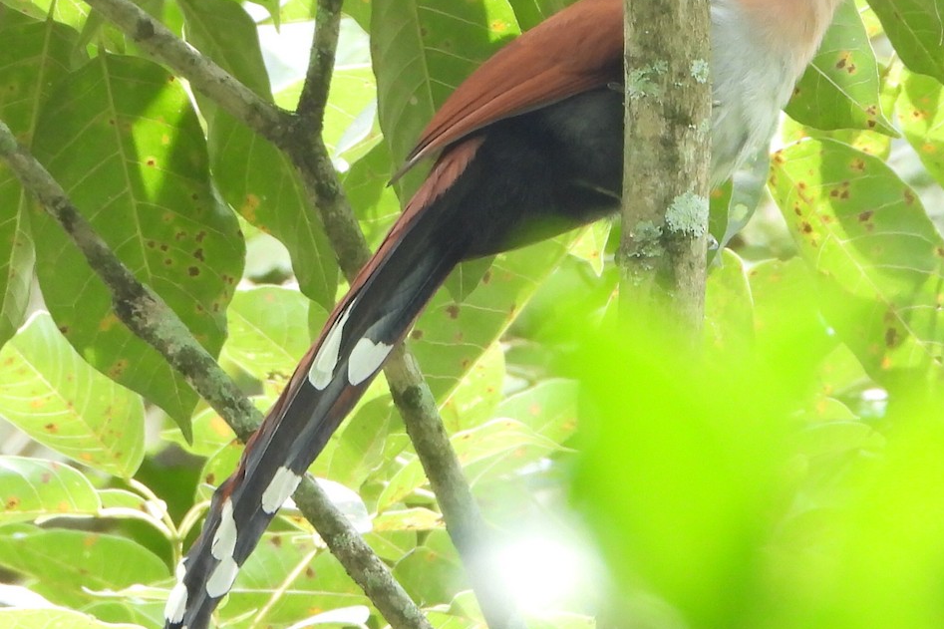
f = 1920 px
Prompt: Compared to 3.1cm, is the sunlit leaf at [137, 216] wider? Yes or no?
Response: Yes.

